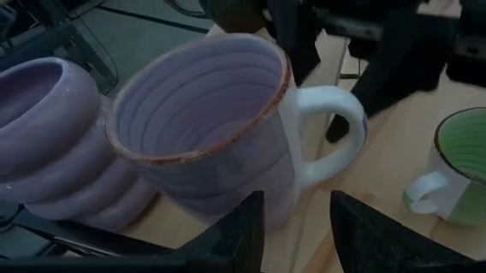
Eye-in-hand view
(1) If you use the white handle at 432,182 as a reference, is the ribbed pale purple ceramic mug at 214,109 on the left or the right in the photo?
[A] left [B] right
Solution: A
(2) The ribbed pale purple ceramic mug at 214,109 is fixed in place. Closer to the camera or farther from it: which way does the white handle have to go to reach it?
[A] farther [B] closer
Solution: B
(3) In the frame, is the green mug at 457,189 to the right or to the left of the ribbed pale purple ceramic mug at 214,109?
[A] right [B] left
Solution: A
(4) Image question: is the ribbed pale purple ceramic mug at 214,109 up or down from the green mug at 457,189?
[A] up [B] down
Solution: A
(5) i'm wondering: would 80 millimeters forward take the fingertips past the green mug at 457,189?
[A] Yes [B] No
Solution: B
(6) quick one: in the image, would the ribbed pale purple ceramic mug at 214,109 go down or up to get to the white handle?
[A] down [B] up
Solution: A
